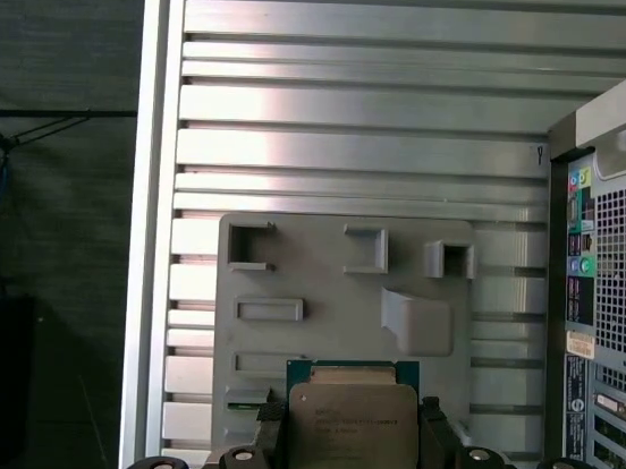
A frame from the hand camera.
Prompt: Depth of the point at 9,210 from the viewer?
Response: Maybe 50.3 in.

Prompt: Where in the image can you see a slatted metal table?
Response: 361,126

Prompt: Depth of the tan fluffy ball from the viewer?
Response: I don't see a tan fluffy ball.

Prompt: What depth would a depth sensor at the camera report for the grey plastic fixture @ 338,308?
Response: 15.0 in from the camera.

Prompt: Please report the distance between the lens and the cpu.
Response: Close to 5.7 in.

